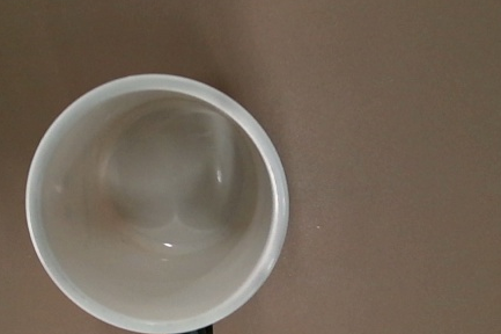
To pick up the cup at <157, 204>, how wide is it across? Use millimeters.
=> 95 millimeters
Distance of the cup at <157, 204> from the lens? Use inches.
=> 9.6 inches
